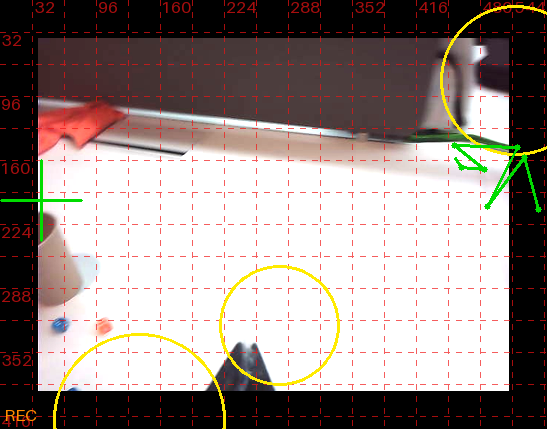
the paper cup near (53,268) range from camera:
362 millimeters
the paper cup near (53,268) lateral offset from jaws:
left 237 millimeters
